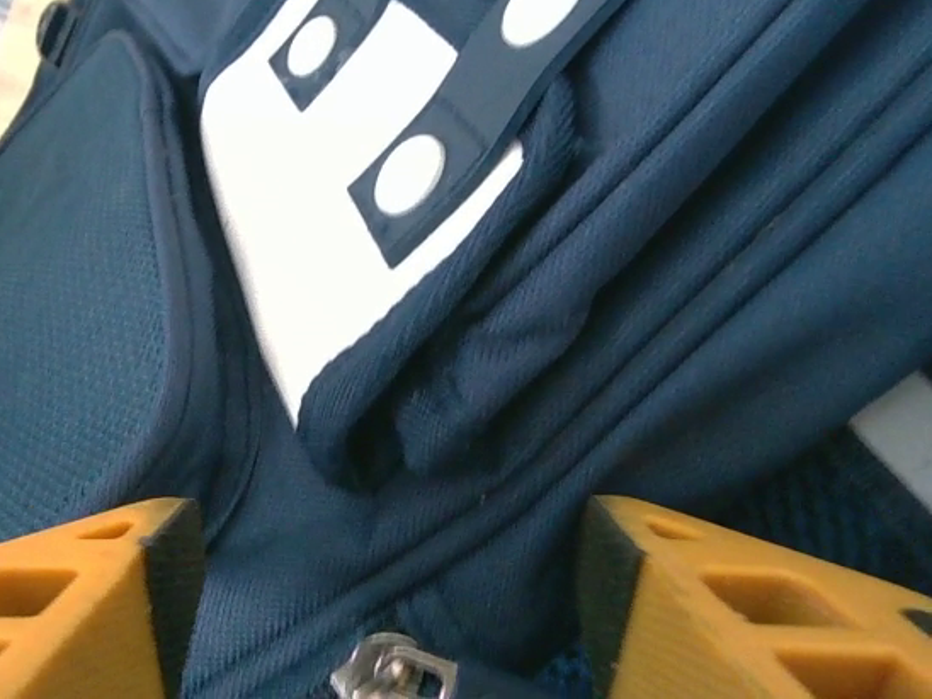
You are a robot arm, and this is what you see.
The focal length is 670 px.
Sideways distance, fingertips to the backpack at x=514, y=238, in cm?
Right 1.5 centimeters.
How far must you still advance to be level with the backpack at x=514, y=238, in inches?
0.5 inches.
